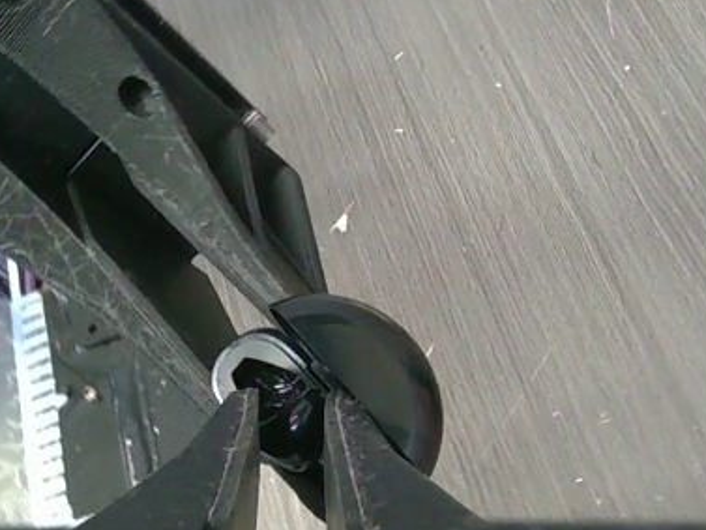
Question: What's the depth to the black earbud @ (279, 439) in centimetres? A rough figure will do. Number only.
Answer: 15

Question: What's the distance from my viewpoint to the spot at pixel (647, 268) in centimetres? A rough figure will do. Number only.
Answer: 40

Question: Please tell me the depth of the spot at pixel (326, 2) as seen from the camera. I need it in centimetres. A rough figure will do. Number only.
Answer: 52

